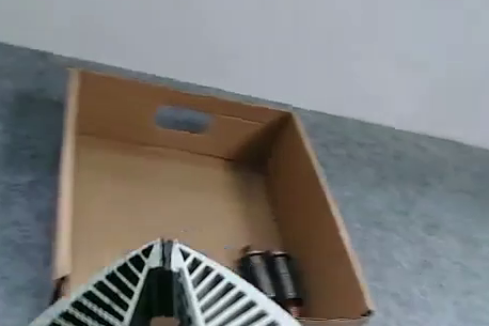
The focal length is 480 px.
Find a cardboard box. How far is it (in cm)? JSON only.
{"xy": [318, 212], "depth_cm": 34.4}
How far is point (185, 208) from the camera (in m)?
0.388
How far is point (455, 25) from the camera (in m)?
0.500
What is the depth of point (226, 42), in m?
0.489
